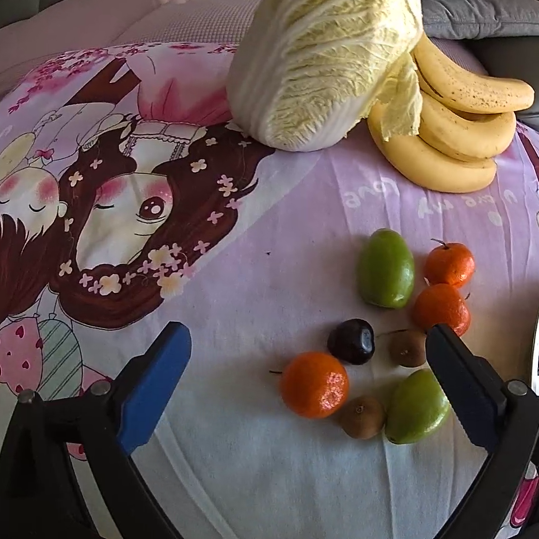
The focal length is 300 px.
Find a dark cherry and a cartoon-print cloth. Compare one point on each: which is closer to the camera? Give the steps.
Dark cherry: pixel (352, 341), depth ≈ 16.1 cm
Cartoon-print cloth: pixel (107, 208), depth ≈ 18.6 cm
Depths: 16.1 < 18.6
Answer: dark cherry
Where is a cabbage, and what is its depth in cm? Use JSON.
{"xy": [333, 33], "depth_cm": 12.9}
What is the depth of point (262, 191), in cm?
21.5
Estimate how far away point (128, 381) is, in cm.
6.8
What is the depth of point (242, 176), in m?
0.221
